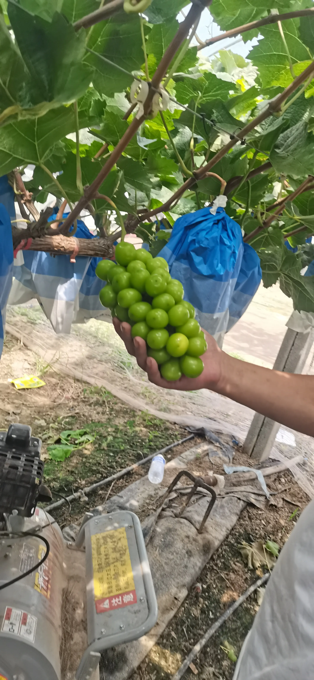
**Question:** What's the distance from my viewpoint to the green grape bunch at pixel (153,310)?
1. 45.7in
2. 21.5in
3. 4.7in
4. 10.1in
**Answer:** 2

**Question:** the camera and the spot at pixel (3,552) less than 50in apart?
1. No
2. Yes
**Answer:** 2

**Question:** I need to know which is nearer the camera, the spot at pixel (285,411) or the spot at pixel (83,19).
1. the spot at pixel (285,411)
2. the spot at pixel (83,19)
**Answer:** 2

**Question:** I want to know how far the spot at pixel (36,101) is from the camera.
1. 16.7in
2. 31.1in
**Answer:** 1

**Question:** Distance from the spot at pixel (36,101) to the green grape bunch at pixel (153,310)?
1. 5.6in
2. 3.3in
3. 1.9in
4. 9.6in
**Answer:** 4

